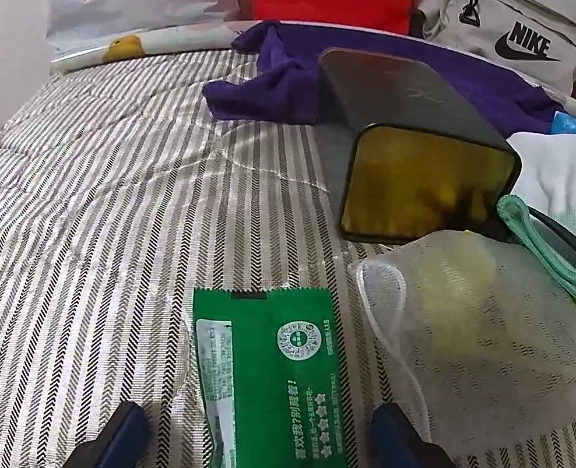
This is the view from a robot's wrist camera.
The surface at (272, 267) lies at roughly fifteen centimetres from the camera.
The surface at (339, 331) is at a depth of thirteen centimetres.
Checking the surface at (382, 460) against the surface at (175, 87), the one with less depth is the surface at (382, 460).
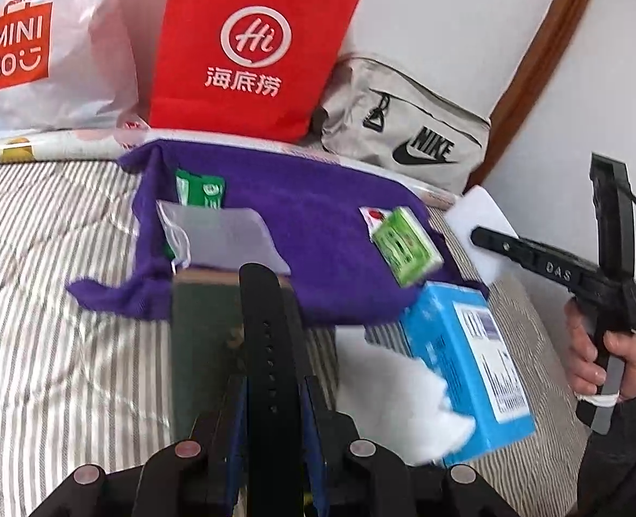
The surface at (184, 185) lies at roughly thirty-two centimetres from the camera.
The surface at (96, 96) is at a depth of twenty-eight centimetres.
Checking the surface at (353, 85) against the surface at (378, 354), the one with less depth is the surface at (378, 354).
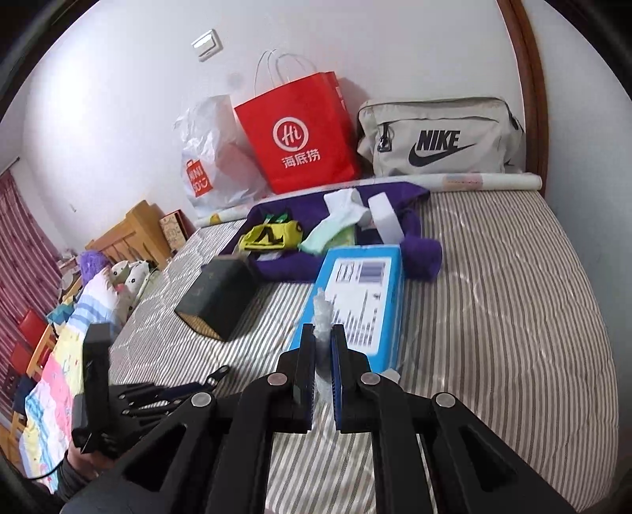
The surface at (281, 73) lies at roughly forty-seven centimetres from the camera.
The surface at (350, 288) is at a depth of twenty-four centimetres.
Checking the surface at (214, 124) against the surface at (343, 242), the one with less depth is the surface at (343, 242).
